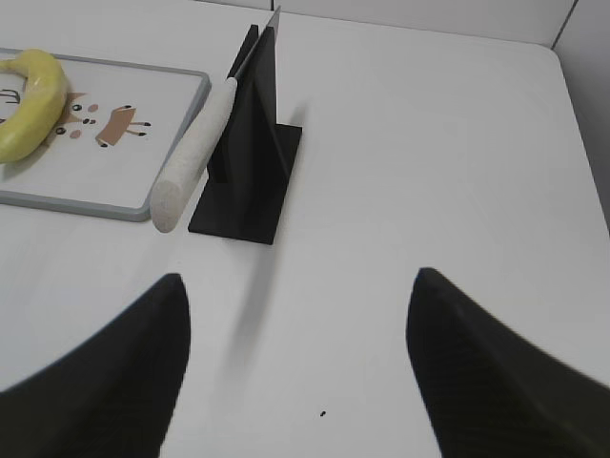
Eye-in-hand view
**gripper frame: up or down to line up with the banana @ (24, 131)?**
Down.

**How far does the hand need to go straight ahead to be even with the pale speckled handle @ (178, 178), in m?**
0.148 meters.

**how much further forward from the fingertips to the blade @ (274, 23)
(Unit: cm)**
38.4 centimeters.

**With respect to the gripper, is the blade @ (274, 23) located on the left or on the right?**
Left.

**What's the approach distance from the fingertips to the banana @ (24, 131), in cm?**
34.3 centimeters.

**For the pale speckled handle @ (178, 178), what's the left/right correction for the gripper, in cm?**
Left by 6.6 centimeters.

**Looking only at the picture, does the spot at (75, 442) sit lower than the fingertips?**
Yes.

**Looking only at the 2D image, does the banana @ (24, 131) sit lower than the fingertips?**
No.

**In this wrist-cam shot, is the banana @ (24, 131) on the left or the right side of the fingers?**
Left.

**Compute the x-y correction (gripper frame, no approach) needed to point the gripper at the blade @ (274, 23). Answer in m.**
Left by 0.020 meters, up by 0.051 meters.

